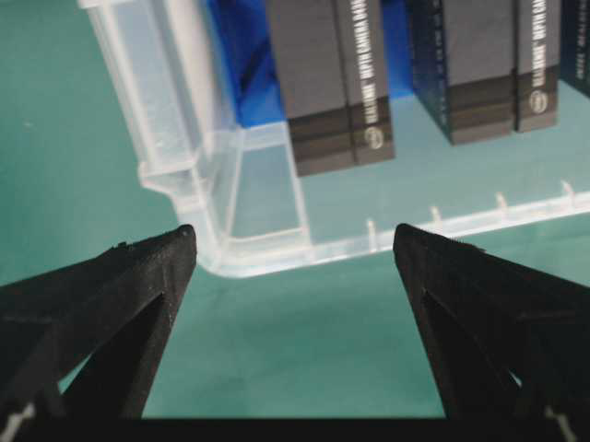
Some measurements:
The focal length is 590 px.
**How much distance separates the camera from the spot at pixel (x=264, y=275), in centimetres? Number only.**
47

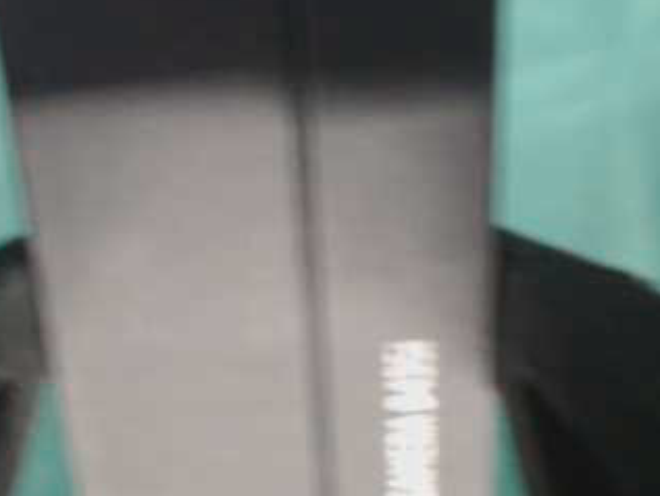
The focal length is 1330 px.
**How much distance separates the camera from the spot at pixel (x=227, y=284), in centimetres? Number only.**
14

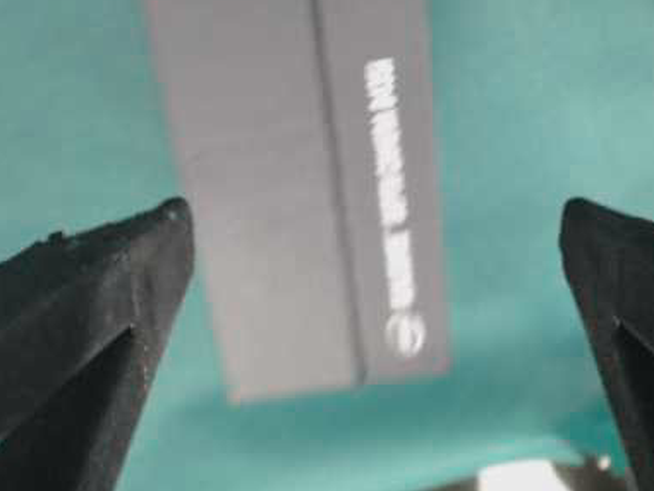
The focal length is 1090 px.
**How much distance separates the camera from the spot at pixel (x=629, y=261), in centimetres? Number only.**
13

